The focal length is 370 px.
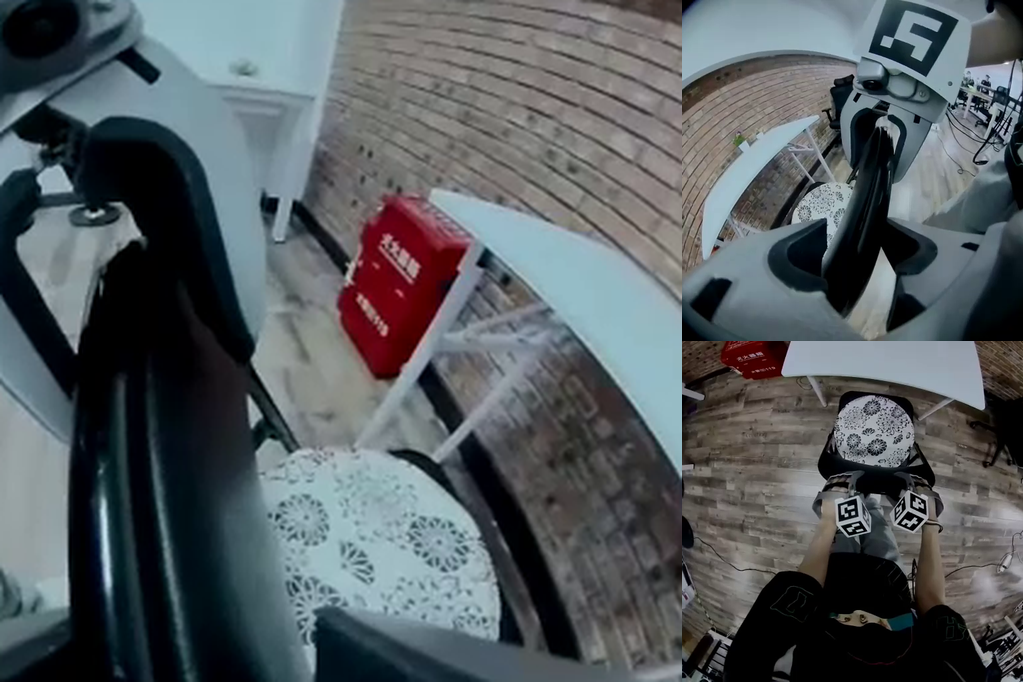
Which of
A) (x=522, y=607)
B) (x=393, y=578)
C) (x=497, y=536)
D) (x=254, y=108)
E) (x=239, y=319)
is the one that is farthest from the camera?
(x=254, y=108)

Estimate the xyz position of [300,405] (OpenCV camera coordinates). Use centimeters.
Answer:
(-12.5, 20.8, 119.7)

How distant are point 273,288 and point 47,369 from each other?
1603 mm

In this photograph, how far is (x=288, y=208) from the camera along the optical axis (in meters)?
1.943

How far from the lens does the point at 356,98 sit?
5.716ft

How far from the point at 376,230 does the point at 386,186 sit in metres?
0.370

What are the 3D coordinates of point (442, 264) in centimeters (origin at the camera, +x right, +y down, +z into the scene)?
(29.6, -22.3, 113.9)

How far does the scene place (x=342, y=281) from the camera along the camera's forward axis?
6.159 feet

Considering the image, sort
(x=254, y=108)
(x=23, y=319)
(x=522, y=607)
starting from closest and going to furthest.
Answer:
(x=23, y=319) → (x=522, y=607) → (x=254, y=108)

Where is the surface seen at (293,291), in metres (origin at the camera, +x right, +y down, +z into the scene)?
(-0.206, -0.228, 1.691)

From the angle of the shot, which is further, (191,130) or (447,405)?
(447,405)

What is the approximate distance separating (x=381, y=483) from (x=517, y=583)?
795 mm

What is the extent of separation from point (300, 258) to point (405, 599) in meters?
1.700

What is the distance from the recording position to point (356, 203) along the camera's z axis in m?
1.811

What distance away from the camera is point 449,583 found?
0.471 m

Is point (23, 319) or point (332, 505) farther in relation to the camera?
point (332, 505)

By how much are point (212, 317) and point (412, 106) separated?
1.623 meters

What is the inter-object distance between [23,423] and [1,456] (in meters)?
0.127

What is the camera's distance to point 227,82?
4.801 feet

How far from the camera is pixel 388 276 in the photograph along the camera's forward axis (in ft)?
4.327

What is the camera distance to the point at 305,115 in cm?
167.2

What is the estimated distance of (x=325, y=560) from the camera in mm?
441

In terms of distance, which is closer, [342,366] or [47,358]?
[47,358]
